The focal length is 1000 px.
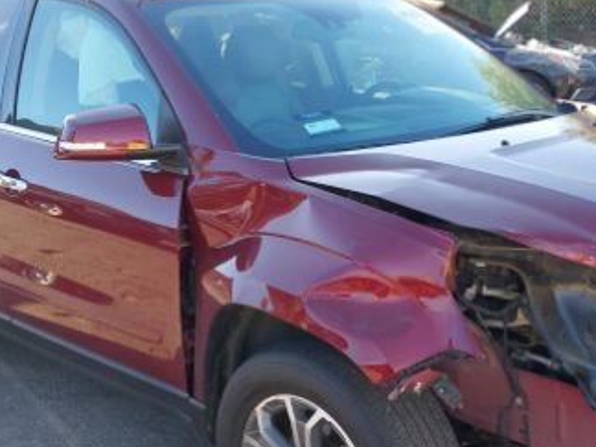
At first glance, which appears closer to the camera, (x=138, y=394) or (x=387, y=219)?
(x=387, y=219)

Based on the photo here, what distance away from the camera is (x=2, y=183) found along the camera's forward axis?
394cm

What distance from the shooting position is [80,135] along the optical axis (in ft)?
10.2

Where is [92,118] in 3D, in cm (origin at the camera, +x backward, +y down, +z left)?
(-314, -32, 63)

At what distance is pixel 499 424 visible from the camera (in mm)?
2723

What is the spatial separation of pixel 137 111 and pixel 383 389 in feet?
3.97

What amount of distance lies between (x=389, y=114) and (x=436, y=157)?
504 mm

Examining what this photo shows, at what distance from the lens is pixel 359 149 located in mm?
3184

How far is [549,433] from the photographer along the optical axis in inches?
104

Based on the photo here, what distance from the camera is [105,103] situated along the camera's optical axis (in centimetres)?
361

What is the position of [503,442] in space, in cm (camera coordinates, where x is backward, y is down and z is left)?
(-282, 63, -59)

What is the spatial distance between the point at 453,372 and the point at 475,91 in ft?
4.67

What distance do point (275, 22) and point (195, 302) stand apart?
3.80 ft

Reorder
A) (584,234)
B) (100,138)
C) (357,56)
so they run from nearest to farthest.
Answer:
(584,234) → (100,138) → (357,56)

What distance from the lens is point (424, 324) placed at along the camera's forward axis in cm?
256

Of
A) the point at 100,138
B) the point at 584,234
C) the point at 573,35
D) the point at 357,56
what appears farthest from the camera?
the point at 573,35

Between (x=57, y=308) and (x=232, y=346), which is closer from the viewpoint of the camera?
(x=232, y=346)

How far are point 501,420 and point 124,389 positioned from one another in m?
1.54

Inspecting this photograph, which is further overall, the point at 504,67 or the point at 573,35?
the point at 573,35

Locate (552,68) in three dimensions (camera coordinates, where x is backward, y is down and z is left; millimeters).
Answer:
(-10764, -1644, -2721)

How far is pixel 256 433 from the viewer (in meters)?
3.08

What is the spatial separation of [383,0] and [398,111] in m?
0.96

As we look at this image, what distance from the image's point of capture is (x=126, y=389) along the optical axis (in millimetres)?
3666
